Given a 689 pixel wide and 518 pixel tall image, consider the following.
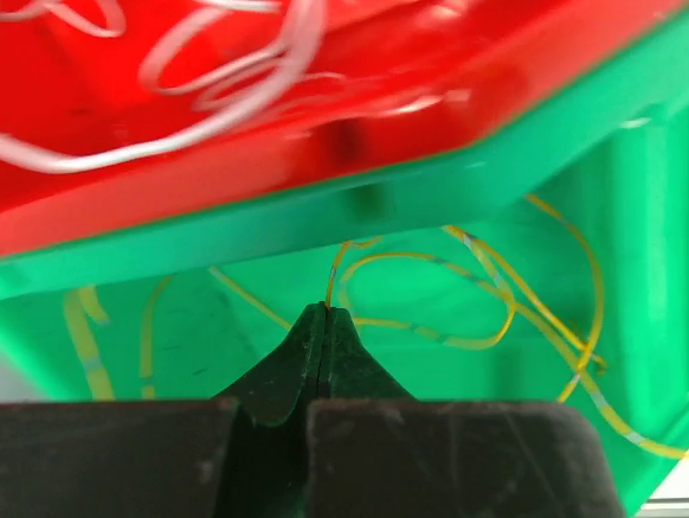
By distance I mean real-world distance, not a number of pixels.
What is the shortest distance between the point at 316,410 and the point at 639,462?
0.13 meters

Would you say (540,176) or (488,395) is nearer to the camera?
(540,176)

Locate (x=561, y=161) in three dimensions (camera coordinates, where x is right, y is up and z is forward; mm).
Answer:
(32, 14, 67)

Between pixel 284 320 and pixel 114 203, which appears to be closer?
pixel 114 203

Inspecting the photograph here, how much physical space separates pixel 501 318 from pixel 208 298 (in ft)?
0.38

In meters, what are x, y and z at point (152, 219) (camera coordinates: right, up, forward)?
(-0.034, 0.007, 0.081)

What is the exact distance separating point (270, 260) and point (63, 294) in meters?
0.07

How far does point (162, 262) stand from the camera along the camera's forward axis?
88 millimetres

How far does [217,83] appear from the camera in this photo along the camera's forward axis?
0.14 meters

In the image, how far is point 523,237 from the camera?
0.14 metres

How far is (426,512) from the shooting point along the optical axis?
29 millimetres

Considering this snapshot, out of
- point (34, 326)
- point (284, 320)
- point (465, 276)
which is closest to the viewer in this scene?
point (34, 326)

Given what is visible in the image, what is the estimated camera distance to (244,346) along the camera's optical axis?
0.678ft

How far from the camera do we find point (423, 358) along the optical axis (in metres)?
0.18

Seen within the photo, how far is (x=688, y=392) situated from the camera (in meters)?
0.13

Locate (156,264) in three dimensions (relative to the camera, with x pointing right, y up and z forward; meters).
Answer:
(-0.036, -0.001, 0.089)

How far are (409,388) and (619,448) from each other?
2.78 inches

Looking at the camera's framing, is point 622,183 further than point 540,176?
Yes

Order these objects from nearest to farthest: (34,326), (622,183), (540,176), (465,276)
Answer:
1. (540,176)
2. (622,183)
3. (34,326)
4. (465,276)

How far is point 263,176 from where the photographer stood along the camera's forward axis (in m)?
0.07

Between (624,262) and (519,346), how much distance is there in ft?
0.25

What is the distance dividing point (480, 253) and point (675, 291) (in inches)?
2.21

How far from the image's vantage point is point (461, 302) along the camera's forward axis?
0.540ft
